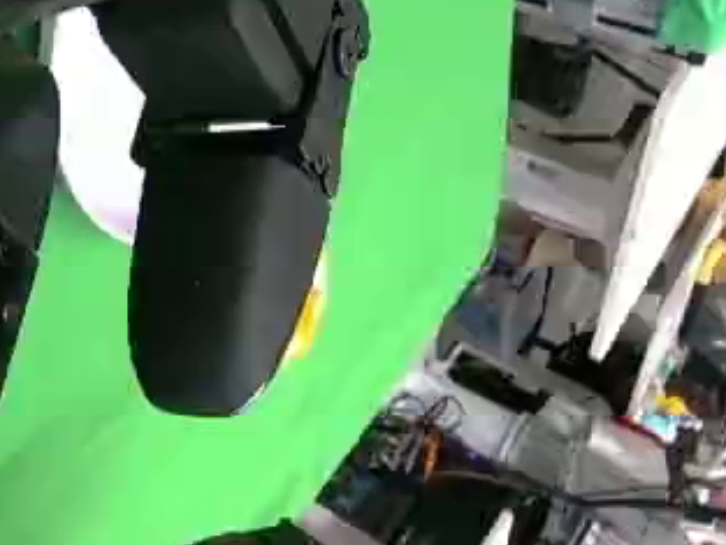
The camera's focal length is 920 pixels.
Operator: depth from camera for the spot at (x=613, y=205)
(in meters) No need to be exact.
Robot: 1.46 m
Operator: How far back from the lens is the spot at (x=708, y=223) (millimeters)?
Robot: 2644 mm
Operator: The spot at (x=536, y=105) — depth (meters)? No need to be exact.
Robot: 2.93 m
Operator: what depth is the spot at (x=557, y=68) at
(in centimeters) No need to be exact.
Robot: 287 cm
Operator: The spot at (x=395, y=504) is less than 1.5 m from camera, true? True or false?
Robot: false
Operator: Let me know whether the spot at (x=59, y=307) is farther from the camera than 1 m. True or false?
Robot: false
